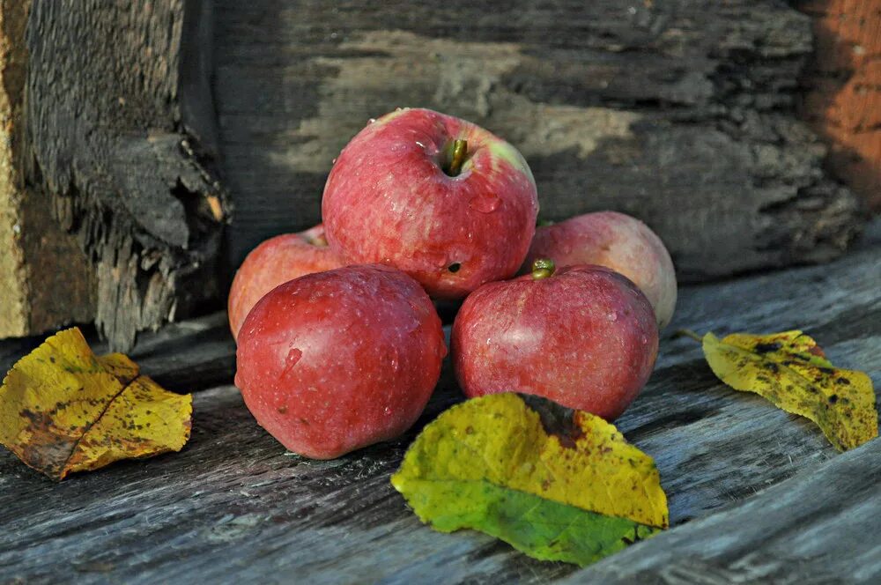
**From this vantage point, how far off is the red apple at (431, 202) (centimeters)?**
45.9 centimeters.

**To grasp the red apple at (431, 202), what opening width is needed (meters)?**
0.075 meters.

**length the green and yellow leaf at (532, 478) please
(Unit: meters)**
0.077 meters.

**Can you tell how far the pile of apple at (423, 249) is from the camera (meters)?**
0.464 meters.

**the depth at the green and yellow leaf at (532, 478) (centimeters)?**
38.8 centimeters.

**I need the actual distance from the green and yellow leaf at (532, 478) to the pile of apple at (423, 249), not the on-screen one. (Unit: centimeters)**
10.8 centimeters.

